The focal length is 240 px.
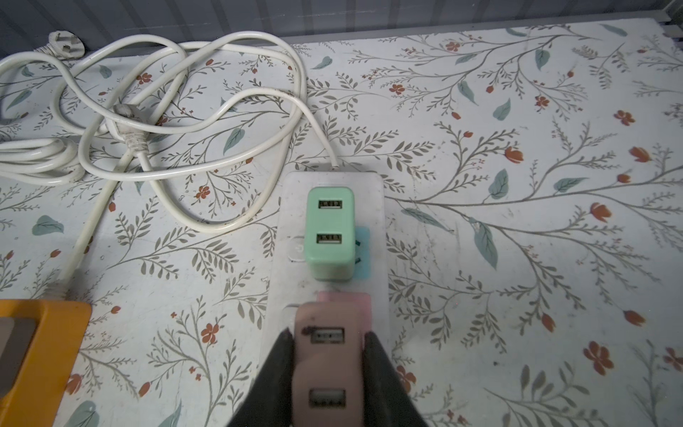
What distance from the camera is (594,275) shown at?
175 millimetres

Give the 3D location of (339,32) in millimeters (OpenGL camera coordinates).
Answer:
(14, 229, -334)

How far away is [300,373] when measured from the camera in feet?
0.271

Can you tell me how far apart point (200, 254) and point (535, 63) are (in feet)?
1.261

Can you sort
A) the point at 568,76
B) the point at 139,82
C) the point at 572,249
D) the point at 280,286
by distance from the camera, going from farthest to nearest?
1. the point at 139,82
2. the point at 568,76
3. the point at 572,249
4. the point at 280,286

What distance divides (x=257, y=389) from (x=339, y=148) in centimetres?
19.8

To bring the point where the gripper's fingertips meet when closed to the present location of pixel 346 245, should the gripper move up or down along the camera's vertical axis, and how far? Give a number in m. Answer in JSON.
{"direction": "up", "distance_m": 0.033}

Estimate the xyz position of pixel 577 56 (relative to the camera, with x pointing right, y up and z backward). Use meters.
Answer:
(0.272, 0.155, -0.261)

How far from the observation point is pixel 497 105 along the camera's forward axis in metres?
0.242

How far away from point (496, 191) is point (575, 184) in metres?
0.066

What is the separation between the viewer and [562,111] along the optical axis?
234 millimetres

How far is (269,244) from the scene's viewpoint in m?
0.200

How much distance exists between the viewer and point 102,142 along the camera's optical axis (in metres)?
0.254

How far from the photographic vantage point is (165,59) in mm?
300

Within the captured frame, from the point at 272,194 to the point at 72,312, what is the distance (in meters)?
0.163

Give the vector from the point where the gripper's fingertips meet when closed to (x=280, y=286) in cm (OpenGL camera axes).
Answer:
(-3.1, 0.2, -6.2)

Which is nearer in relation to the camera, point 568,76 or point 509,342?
point 509,342

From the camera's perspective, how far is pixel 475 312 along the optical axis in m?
0.171

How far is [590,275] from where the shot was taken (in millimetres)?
175

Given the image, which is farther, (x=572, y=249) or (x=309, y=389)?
(x=572, y=249)

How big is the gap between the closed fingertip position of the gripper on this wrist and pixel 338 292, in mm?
59

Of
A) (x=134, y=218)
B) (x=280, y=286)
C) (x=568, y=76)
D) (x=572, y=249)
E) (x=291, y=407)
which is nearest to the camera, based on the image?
(x=291, y=407)

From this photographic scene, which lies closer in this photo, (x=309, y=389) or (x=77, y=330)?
(x=309, y=389)

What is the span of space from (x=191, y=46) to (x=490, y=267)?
39.2 centimetres

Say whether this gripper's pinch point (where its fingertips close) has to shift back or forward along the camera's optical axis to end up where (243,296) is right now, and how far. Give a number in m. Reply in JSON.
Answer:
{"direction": "forward", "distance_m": 0.090}

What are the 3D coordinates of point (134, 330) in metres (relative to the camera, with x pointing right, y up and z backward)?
(-0.146, -0.086, -0.179)

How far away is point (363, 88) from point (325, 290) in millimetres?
207
